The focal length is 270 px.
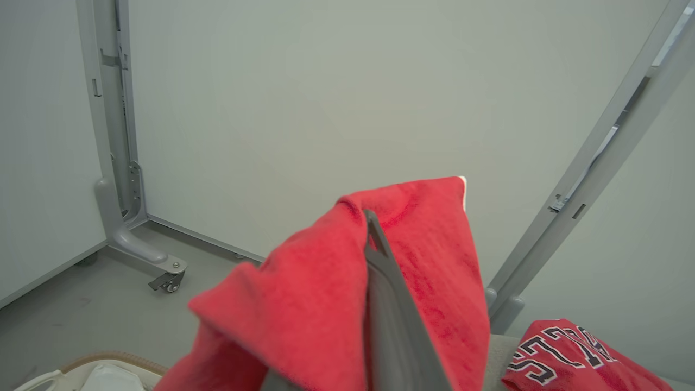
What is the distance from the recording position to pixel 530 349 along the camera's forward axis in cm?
29.8

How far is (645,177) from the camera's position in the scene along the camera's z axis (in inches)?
18.26

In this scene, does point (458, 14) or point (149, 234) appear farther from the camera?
point (149, 234)

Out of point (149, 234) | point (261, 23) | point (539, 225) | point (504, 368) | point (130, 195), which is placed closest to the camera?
point (504, 368)

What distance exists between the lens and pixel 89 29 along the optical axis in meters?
0.461

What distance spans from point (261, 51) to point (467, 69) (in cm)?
38.8

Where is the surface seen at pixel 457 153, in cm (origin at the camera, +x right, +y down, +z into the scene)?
(21.9, -8.0, 52.5)

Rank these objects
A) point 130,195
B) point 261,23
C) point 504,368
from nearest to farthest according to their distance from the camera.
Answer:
point 504,368
point 261,23
point 130,195

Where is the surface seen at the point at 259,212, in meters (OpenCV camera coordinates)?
(-0.227, 0.047, 0.682)

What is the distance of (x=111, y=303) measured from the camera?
597mm

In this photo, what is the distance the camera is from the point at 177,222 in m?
0.756

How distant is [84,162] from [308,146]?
0.470 metres

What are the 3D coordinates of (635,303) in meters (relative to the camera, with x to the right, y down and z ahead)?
(0.647, 0.244, 0.562)

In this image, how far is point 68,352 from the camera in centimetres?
48.9

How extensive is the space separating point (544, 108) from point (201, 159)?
740 mm

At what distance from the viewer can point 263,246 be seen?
0.726 metres

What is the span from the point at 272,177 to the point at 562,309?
75.5 centimetres

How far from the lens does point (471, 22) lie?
0.426 m

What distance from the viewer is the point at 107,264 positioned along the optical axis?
68.1cm

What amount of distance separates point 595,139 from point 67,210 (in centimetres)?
104.6

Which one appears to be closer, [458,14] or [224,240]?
[458,14]

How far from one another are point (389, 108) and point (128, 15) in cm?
58.3
